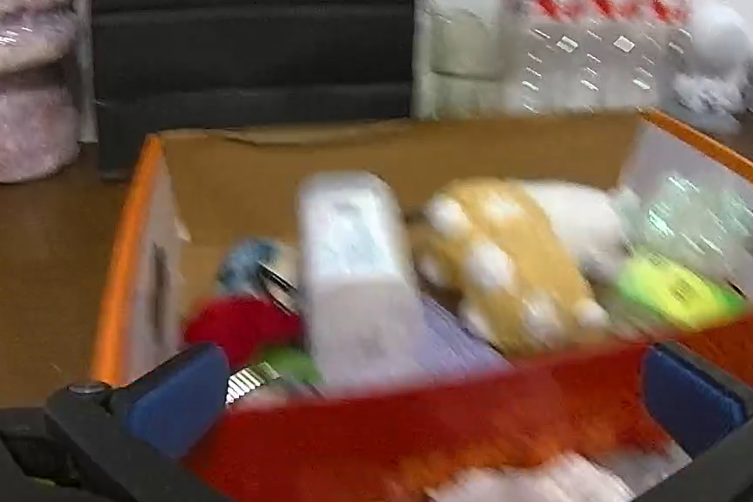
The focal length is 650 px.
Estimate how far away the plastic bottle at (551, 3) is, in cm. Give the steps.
Physical size ~ 7.8 cm
Opposite edges: (501, 3), (582, 3)
Apparent size = 582 - 501 = 81 px
Distance from the camera = focal length * physical size / apparent size = 650 * 7.8 / 81 = 62.6 cm
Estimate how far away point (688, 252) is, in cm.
33.1
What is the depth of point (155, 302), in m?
0.263
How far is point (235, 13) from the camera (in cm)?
45.4
